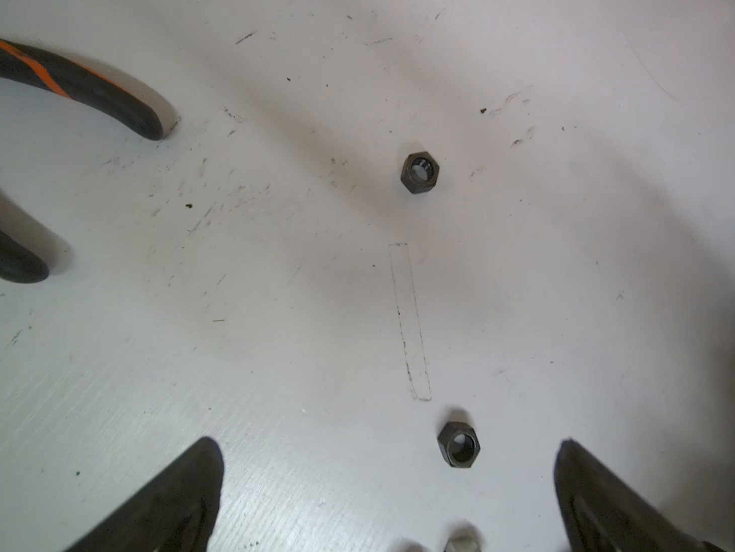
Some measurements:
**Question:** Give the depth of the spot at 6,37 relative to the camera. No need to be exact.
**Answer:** 0.18 meters.

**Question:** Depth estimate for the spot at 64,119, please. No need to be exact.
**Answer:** 0.18 meters.

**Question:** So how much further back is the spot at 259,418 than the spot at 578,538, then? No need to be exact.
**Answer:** 0.10 meters.

